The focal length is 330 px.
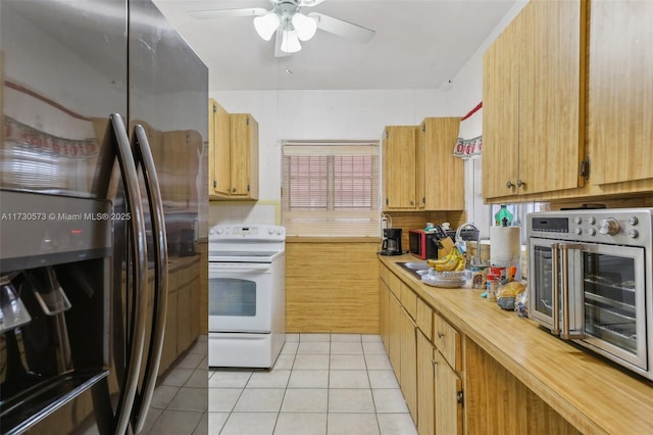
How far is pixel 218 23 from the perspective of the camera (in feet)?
7.89

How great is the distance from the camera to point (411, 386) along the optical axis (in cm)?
190

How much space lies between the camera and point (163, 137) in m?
0.87

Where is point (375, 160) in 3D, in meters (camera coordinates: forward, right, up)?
(3.61, 0.55, 0.63)

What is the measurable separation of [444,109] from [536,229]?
8.83ft

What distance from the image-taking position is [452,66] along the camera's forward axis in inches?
119

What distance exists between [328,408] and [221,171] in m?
2.11

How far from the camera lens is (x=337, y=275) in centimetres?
344

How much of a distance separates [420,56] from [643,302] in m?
2.66

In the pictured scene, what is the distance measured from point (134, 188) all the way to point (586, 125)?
126cm

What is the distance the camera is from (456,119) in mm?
2961

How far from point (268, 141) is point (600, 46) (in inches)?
119

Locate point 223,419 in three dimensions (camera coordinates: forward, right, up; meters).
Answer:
(2.01, -0.63, -1.24)

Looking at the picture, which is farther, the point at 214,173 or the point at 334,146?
the point at 334,146

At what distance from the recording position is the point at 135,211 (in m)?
0.69

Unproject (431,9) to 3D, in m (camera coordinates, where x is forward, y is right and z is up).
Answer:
(2.22, 0.71, 1.41)

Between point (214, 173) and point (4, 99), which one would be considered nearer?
point (4, 99)

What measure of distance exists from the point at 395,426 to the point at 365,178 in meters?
2.37

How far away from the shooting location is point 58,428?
58 cm

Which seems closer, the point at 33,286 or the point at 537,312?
the point at 33,286

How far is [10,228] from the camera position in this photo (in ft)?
1.61

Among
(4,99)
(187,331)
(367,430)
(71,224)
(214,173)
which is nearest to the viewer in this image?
(4,99)

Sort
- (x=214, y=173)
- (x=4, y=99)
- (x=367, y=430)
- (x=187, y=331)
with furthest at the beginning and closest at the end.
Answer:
(x=214, y=173)
(x=367, y=430)
(x=187, y=331)
(x=4, y=99)
